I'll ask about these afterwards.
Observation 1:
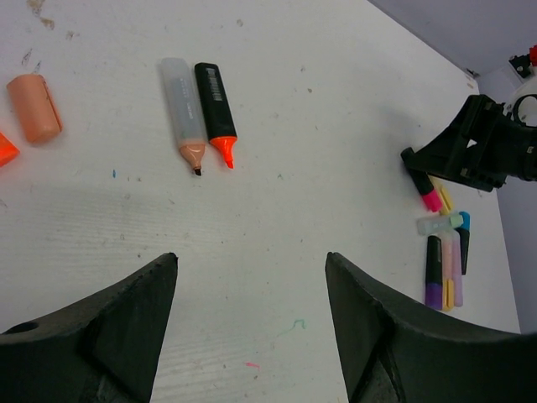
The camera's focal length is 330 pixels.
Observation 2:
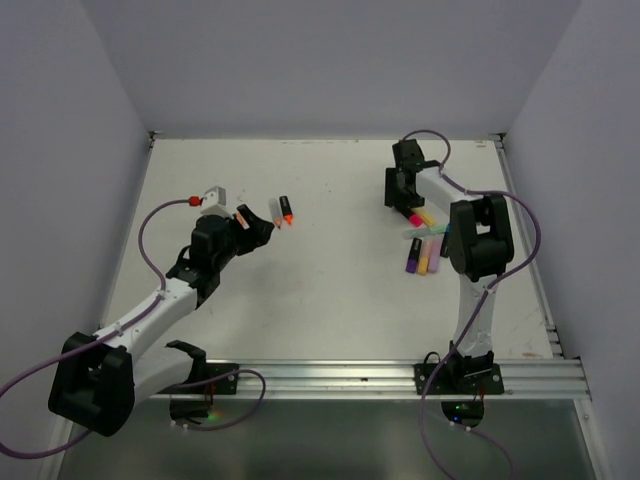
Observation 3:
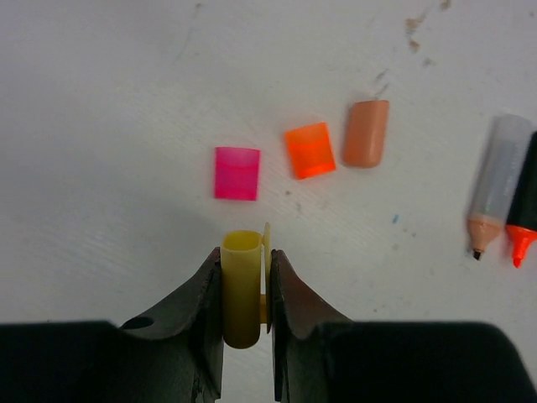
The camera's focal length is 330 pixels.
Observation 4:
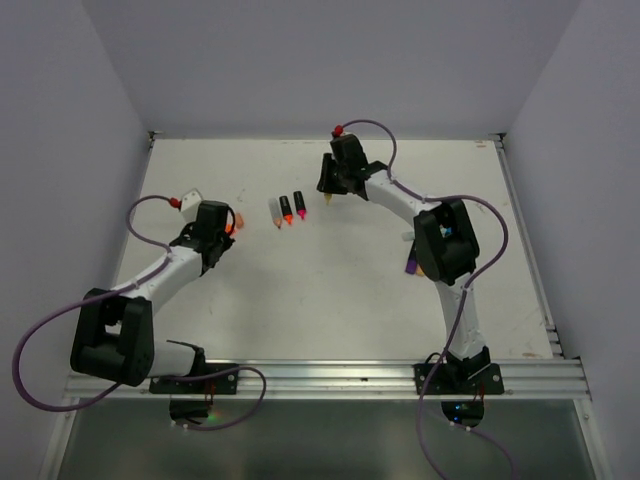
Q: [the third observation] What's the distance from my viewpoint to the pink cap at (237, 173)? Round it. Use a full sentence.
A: The pink cap at (237, 173) sits 19 cm from the camera.
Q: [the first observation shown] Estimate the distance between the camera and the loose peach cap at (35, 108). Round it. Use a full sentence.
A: The range from the camera to the loose peach cap at (35, 108) is 20 cm.
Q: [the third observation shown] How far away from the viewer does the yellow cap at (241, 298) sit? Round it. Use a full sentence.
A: Seen from the camera, the yellow cap at (241, 298) lies at a depth of 11 cm.
